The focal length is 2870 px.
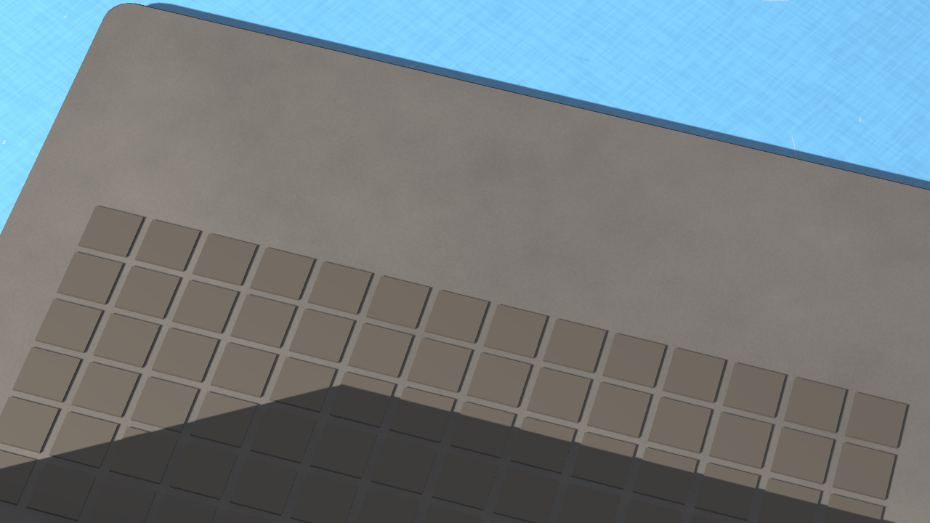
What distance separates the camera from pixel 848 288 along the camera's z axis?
905 millimetres

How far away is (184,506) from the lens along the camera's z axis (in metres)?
0.85

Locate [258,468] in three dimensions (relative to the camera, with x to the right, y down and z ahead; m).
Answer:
(-0.062, 0.062, 0.860)

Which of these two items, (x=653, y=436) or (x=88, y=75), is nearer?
(x=653, y=436)

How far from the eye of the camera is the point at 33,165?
36.56 inches

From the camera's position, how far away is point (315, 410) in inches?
34.35

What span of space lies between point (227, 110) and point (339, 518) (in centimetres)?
16.1

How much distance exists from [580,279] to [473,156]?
2.33 inches

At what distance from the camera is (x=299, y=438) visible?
0.87 meters

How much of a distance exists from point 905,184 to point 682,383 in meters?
0.11

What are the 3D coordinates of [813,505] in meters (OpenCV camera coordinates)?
(0.104, 0.073, 0.857)

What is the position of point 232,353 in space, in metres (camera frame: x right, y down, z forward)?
(-0.072, 0.028, 0.884)

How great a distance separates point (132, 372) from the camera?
88.0 cm

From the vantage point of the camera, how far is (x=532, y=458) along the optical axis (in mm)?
864

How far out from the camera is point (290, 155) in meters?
0.93

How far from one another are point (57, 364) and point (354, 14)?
0.18 meters

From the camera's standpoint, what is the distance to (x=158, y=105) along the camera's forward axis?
0.94 metres

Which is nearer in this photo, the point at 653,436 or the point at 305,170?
the point at 653,436

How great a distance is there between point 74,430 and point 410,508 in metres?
0.10

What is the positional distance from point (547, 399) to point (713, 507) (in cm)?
6.2
